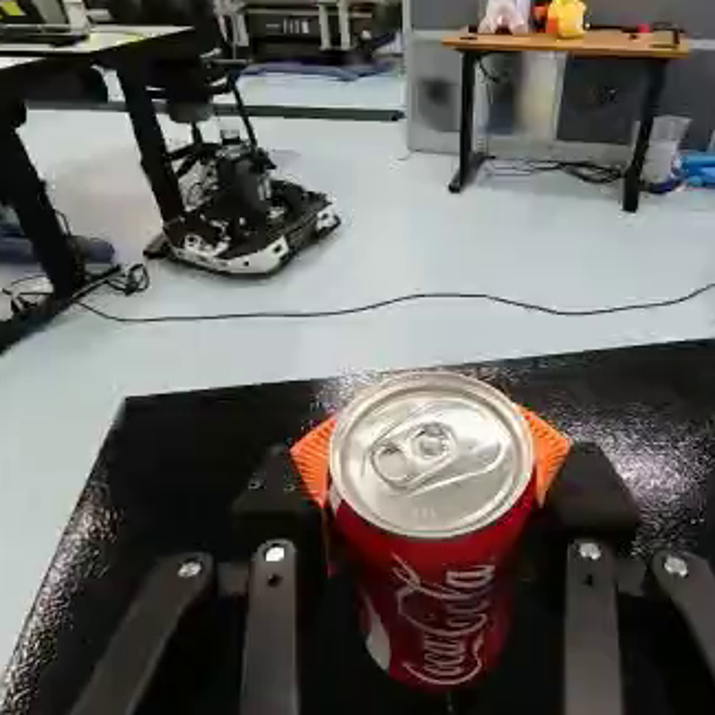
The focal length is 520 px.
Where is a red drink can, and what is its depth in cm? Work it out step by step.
Pixel: (430, 447)
Edges: (343, 535), (523, 527)
Apparent size = sqrt((523 - 343)^2 + (535 - 527)^2) = 180 px
Real size ≈ 5.0 cm
Depth = focal length * real size / apparent size = 520 * 5.0 / 180 = 14.4 cm
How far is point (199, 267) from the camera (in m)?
2.114
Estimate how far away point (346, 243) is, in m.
2.283
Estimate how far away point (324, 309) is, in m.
1.877
